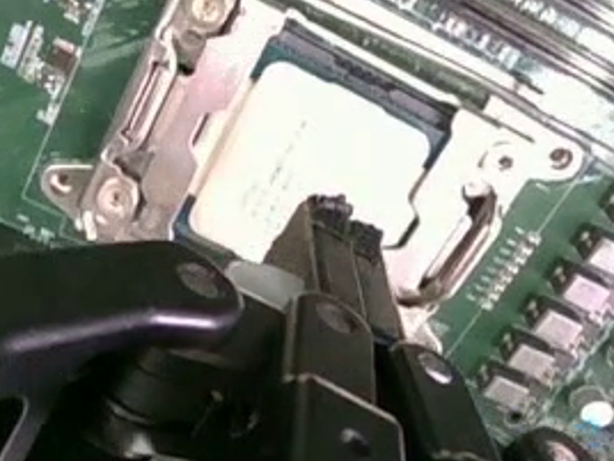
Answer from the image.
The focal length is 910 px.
Query: Which of pixel (564, 446) and pixel (505, 269) is at the front, depth-wise?
Result: Pixel (564, 446)
Query: From the camera, how far is pixel (195, 83) in inches? A rough figure will do.
Result: About 7 inches
Query: How far away does pixel (585, 21) sit from the point where this was shot in inches? A rough figure will do.
Result: About 7 inches
Query: Tell me the distance between the camera and pixel (51, 186). Answer in inches. A rough figure will do.
Result: About 8 inches
Query: Estimate how far from the lens pixel (72, 35) is. Answer in inches. A rough figure will do.
Result: About 7 inches
Query: Please report the distance between the lens and pixel (436, 83). Answer in inches. A rough figure will do.
Result: About 8 inches
Query: Tell me the distance between pixel (51, 186) and pixel (564, 446). Answer in inches. A rough figure will do.
Result: About 5 inches
Query: what is distance between pixel (436, 83) and pixel (505, 269)
Answer in inches. A rough figure will do.
Result: About 2 inches
